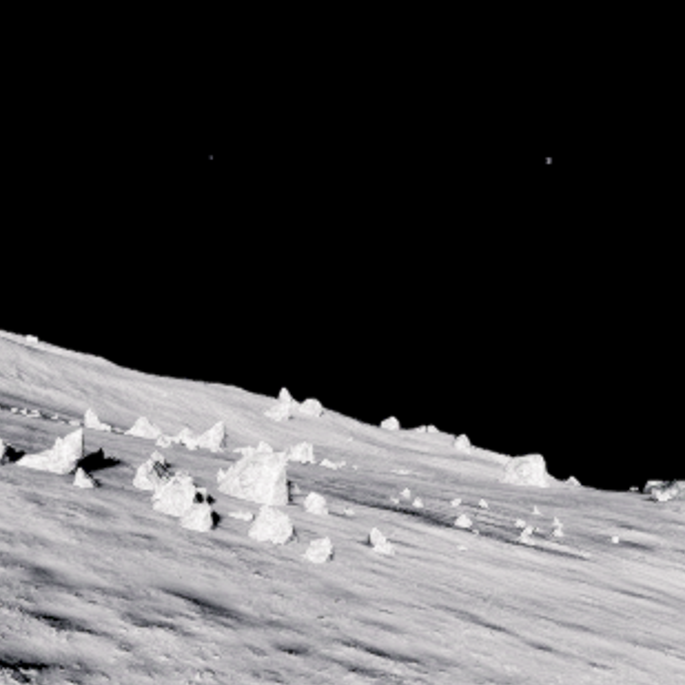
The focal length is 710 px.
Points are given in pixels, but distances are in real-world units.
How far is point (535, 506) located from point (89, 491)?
16016 millimetres

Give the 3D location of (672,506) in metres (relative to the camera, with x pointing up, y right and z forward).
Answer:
(-7.24, 14.01, 31.60)

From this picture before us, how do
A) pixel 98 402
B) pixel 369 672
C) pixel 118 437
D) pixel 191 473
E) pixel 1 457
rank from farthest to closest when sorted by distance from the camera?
pixel 98 402 > pixel 118 437 > pixel 191 473 > pixel 1 457 > pixel 369 672

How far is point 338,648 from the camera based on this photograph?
752 cm

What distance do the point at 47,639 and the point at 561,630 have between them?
7.84 metres

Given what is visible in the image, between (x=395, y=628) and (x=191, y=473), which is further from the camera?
(x=191, y=473)

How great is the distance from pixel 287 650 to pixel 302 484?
1328 cm

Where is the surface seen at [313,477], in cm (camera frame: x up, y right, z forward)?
(-452, -103, 2290)

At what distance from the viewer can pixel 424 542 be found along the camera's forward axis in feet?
50.1

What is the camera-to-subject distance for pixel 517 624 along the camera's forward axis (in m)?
10.5

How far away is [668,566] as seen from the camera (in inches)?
781

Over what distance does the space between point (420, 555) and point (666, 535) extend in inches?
570

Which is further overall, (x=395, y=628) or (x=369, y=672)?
(x=395, y=628)

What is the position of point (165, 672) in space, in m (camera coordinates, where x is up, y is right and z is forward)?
(-2.85, -1.53, 5.81)

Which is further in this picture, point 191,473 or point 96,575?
point 191,473

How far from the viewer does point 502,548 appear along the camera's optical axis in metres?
16.7

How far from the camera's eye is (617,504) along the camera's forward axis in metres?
30.5

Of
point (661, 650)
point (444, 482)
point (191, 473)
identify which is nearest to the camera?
point (661, 650)

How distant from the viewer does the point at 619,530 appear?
78.4 feet

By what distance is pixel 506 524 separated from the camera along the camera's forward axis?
2070 cm

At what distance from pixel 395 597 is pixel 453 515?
1023cm

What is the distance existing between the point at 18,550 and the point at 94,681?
3474 mm

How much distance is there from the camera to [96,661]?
567 cm
